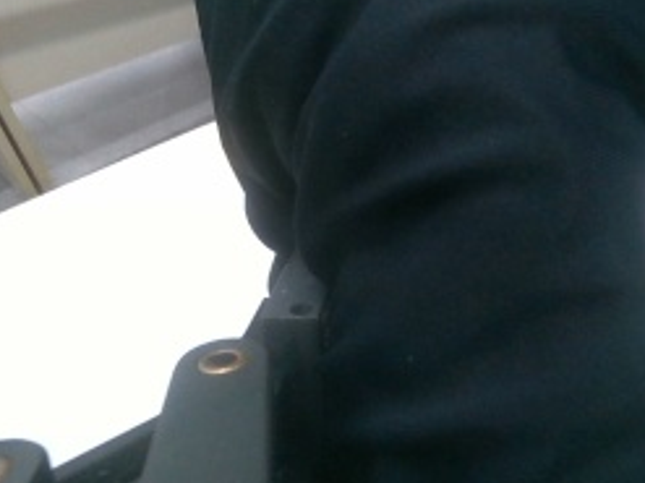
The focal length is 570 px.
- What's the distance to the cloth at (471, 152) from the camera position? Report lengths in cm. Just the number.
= 6.9
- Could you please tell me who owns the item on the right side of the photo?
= I'm sorry, but the photo doesn't show who owns it.
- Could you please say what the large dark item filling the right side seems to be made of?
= Soft, dark fabric.
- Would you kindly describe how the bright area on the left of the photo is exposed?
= It is heavily overexposed, appearing almost pure white with no visible detail.
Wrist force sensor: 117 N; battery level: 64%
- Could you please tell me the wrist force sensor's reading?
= The wrist force sensor reads 117 N.
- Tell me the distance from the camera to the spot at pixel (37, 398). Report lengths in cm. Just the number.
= 27.3
